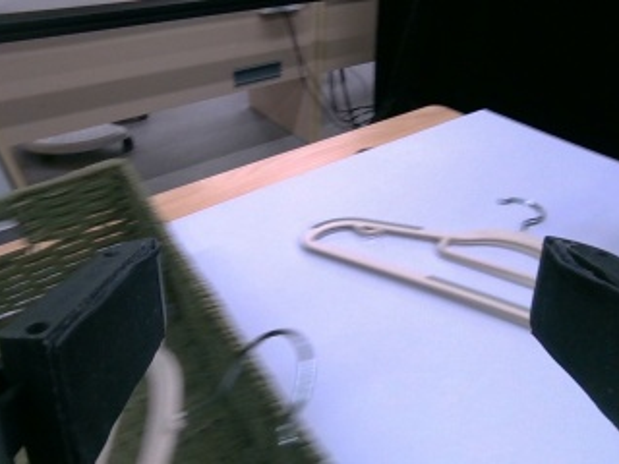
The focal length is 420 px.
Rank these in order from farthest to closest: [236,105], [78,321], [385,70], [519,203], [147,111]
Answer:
[236,105]
[385,70]
[147,111]
[519,203]
[78,321]

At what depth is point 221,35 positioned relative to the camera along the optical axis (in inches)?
57.58

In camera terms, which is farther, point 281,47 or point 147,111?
point 281,47

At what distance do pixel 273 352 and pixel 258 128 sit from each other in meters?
1.870

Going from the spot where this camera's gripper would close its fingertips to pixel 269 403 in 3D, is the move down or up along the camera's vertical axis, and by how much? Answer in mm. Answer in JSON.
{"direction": "down", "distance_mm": 70}

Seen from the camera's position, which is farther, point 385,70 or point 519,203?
point 385,70

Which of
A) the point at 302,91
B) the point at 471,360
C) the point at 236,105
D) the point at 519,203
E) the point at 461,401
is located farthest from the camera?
the point at 236,105

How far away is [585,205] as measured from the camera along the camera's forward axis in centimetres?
51.2

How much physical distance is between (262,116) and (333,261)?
1.903 metres

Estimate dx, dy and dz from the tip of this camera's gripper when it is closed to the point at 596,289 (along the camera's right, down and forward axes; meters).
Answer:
(0.043, 0.003, -0.039)

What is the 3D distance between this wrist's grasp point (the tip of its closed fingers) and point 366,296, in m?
0.288

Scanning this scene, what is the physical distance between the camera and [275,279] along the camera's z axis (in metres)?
0.408

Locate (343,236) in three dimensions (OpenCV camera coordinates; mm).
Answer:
(37, 5, 462)

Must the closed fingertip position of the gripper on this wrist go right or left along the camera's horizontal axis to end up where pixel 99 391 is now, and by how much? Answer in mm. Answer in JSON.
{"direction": "left", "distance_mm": 43}

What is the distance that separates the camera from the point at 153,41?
135.0 centimetres

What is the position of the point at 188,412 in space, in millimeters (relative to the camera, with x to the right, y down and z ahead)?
(-86, 128, 296)

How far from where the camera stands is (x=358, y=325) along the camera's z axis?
36.5 cm

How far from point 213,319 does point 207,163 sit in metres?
1.679

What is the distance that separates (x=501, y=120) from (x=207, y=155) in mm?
1418

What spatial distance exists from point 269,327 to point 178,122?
1995mm

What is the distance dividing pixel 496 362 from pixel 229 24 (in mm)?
1458

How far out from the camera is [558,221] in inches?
19.24

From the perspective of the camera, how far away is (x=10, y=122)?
1.239 m

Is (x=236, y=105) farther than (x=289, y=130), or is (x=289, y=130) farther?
(x=236, y=105)

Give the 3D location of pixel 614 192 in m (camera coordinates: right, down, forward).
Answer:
(0.390, -0.051, 0.538)

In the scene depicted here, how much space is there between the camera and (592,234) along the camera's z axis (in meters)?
0.470

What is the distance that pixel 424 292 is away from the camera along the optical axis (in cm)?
39.7
